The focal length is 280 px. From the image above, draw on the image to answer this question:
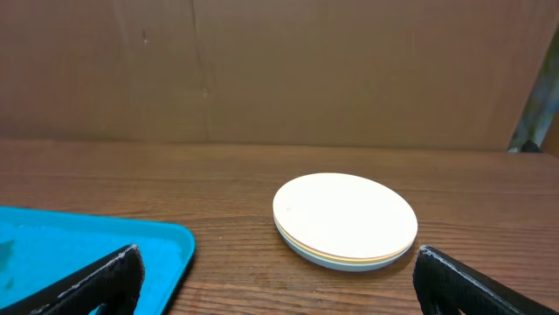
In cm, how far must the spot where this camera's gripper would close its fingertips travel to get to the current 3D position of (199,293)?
23.6

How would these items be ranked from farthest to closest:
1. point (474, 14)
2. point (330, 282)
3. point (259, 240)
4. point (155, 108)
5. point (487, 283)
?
point (155, 108) > point (474, 14) > point (259, 240) > point (330, 282) > point (487, 283)

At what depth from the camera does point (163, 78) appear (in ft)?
1.869

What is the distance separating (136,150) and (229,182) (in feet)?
0.821

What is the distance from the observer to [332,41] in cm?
51.4

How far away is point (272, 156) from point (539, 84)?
520mm

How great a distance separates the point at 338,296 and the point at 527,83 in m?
0.548

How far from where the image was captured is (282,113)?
0.589 meters

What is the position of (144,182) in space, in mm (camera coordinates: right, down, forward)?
(-228, 45, 486)

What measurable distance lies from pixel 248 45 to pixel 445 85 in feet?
1.257

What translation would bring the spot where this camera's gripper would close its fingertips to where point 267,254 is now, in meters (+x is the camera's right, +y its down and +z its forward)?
(-0.011, 0.082, 0.245)

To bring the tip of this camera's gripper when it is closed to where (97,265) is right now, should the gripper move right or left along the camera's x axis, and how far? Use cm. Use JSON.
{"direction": "left", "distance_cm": 4.8}

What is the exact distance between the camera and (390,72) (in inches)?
20.99

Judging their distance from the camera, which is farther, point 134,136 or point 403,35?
point 134,136

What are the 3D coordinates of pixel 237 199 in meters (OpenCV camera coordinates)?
(-0.062, 0.068, 0.442)

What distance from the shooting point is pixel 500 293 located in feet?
0.204

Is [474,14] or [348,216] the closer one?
[348,216]

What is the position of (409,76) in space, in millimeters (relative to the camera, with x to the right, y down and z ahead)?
(251, -151, 535)

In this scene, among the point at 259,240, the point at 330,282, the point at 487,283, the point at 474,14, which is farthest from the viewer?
the point at 474,14

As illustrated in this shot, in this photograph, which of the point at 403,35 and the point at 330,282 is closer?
the point at 330,282

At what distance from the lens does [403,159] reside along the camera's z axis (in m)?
0.569

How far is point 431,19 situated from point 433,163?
26.3 cm

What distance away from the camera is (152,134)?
638mm

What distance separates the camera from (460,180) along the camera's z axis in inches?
19.54

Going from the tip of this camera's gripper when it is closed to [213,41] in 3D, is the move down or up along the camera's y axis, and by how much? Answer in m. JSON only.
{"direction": "up", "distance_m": 0.249}

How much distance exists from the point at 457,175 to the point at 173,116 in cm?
57.5

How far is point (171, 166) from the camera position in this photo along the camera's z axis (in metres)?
0.536
